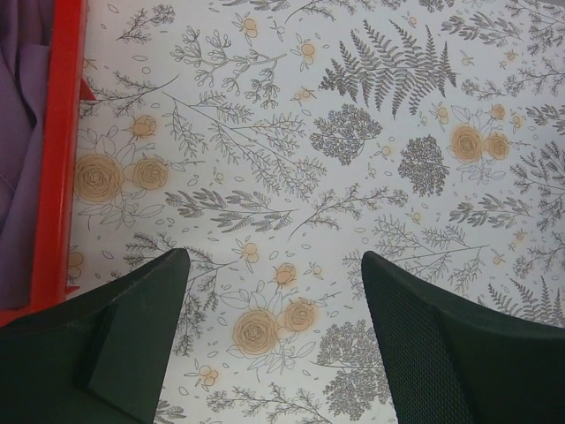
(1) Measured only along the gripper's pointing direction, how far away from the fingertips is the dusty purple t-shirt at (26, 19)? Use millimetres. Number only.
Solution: 155
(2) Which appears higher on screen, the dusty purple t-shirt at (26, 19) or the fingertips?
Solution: the dusty purple t-shirt at (26, 19)
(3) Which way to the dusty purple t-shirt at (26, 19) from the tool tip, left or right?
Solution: left
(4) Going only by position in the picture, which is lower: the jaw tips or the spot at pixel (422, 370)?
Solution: the spot at pixel (422, 370)
